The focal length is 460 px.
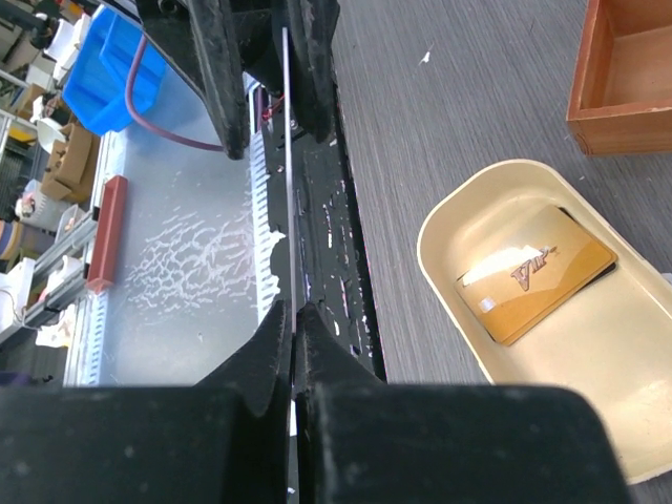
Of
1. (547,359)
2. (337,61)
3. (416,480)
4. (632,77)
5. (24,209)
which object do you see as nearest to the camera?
(416,480)

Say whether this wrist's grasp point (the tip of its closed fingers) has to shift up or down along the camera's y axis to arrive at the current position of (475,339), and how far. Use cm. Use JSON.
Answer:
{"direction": "down", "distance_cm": 3.6}

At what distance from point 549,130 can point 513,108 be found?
3.7cm

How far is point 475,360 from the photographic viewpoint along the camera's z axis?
1.045 feet

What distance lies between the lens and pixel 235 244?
1.719 feet

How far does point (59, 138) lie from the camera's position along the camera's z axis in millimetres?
3332

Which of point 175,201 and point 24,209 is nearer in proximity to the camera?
point 175,201

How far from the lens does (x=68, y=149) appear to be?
10.080 feet

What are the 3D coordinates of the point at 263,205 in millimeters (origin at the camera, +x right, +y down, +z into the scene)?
(-84, -53, 517)

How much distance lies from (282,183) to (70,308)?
543 mm

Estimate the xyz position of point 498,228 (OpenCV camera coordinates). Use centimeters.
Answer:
(11.4, -1.7, 33.2)

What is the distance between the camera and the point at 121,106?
78.7 centimetres

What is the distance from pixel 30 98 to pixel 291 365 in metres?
5.061

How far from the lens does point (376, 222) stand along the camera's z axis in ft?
1.345

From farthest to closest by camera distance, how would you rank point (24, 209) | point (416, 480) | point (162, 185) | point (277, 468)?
point (24, 209), point (162, 185), point (277, 468), point (416, 480)

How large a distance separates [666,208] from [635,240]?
0.079ft

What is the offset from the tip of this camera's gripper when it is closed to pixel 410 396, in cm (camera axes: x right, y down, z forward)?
(2.0, -0.9, -11.5)

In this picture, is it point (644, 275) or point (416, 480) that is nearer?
point (416, 480)

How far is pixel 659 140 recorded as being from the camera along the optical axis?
0.277m

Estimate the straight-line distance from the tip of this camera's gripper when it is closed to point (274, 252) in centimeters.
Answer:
33.4

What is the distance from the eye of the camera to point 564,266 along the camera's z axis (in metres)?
0.294

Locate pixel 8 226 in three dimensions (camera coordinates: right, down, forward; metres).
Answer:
(-2.387, -0.189, 3.122)

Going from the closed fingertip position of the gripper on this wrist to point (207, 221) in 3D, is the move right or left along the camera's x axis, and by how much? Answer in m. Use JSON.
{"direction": "left", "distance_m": 0.153}

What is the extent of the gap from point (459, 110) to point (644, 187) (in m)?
0.155

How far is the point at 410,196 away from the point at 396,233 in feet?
0.111

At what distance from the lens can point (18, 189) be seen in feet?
11.726

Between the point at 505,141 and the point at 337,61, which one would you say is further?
the point at 337,61
